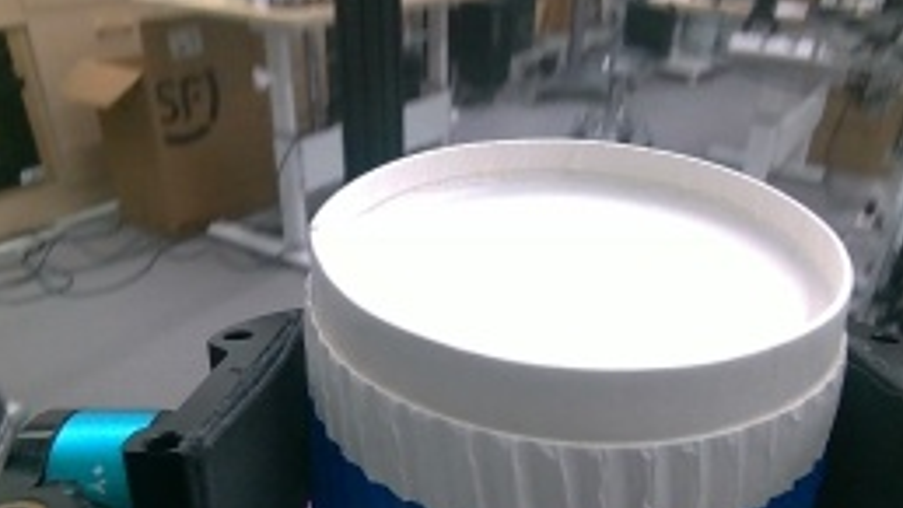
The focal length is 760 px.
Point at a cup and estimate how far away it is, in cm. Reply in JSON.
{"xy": [579, 292], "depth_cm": 7.9}
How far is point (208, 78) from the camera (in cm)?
228.2
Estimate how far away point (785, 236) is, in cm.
9.2
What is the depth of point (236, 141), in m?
2.430
